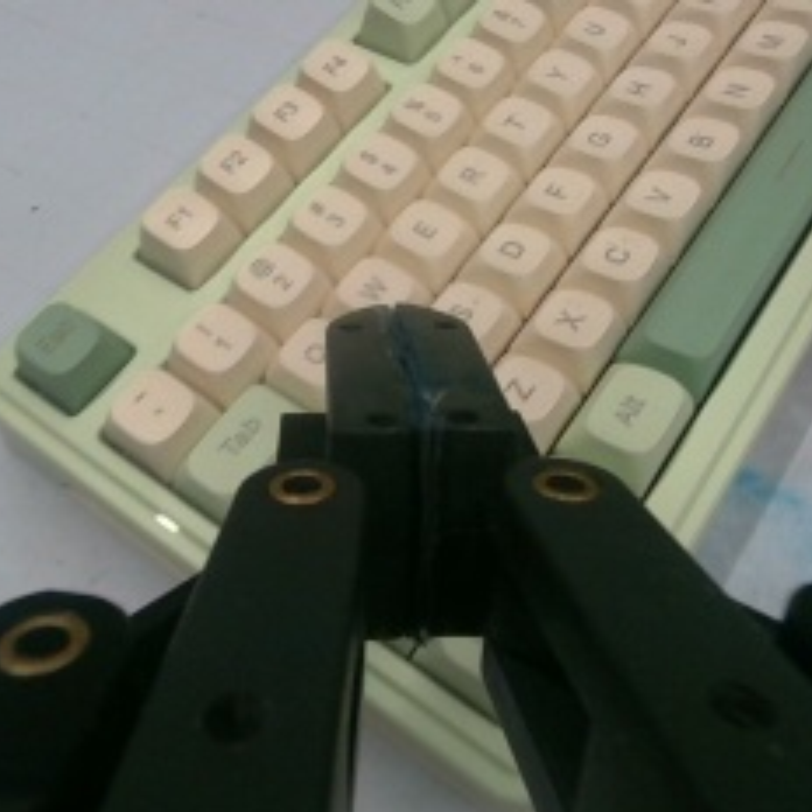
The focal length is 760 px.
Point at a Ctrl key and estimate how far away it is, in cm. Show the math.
Location: (75, 355)
Edge pixels: (33, 320), (100, 387)
Size in pixels = √((100 − 33)² + (387 − 320)²) = 95 px
Actual size ≈ 1.9 cm
Depth = focal length × actual size ÷ size in pixels = 760 × 1.9 ÷ 95 = 15.2 cm
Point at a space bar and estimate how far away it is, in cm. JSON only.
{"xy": [698, 316], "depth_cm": 14.6}
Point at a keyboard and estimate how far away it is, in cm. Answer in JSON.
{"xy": [600, 173], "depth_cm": 16.8}
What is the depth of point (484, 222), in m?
0.167
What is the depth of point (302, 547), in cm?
7.0
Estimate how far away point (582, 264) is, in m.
0.155
